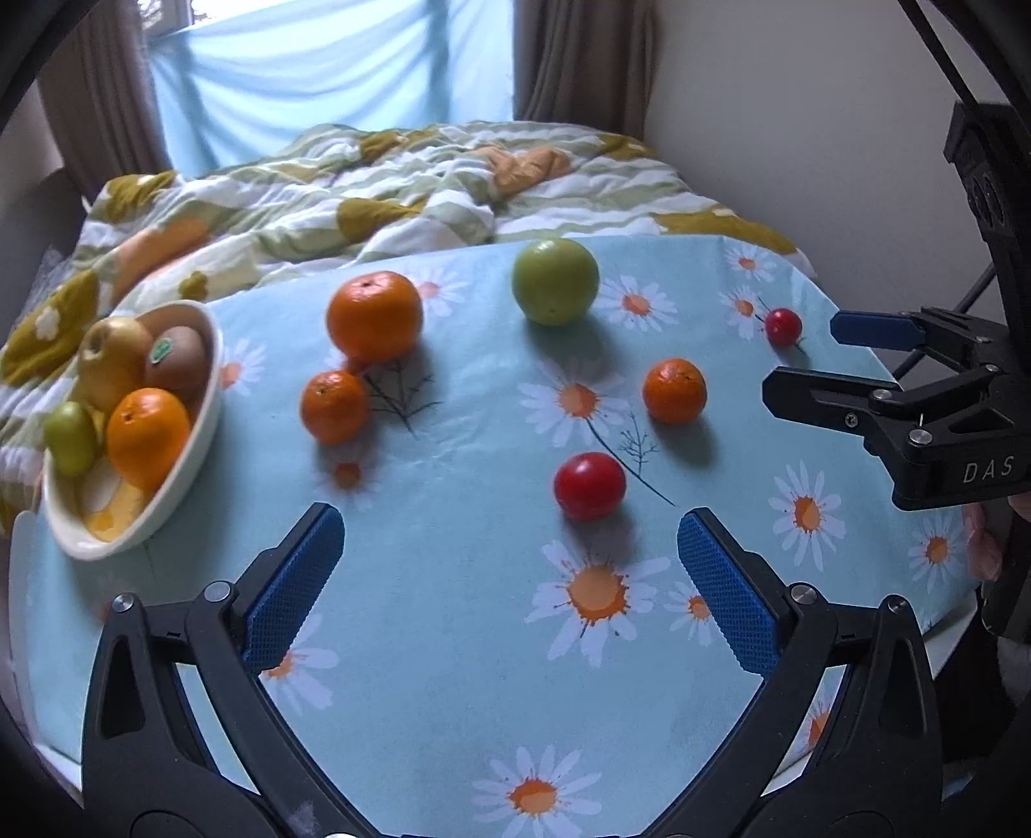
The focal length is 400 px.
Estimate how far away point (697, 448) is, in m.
0.201
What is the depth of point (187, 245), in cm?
58.1
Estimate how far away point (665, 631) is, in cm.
14.5
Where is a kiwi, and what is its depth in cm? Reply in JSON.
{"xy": [178, 361], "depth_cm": 17.7}
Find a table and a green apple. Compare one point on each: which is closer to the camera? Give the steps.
Table: at (452, 645), depth: about 14.2 cm
Green apple: at (555, 281), depth: about 21.7 cm
Comparison: 14.2 < 21.7
Answer: table
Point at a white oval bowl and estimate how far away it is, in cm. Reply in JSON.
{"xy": [187, 477], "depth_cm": 15.2}
